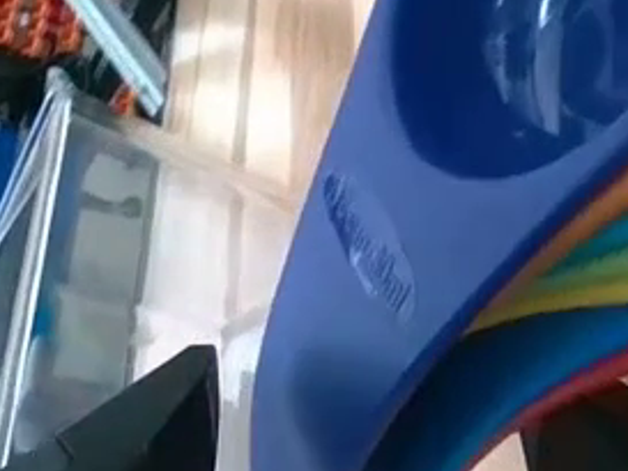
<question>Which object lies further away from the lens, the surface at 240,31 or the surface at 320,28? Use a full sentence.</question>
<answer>Comparing the surface at 240,31 with the surface at 320,28, the object at greater depth is the surface at 240,31.</answer>
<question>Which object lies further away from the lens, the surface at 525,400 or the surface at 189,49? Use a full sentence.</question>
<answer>Comparing the surface at 525,400 with the surface at 189,49, the object at greater depth is the surface at 189,49.</answer>
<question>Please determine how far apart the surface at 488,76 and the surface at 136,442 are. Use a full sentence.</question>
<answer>As the crow flies, the surface at 488,76 to the surface at 136,442 is 6 cm.</answer>
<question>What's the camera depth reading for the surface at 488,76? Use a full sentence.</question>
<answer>The range from the camera to the surface at 488,76 is 9 cm.</answer>
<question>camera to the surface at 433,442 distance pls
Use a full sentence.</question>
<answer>The surface at 433,442 has a depth from the camera of 9 cm.</answer>
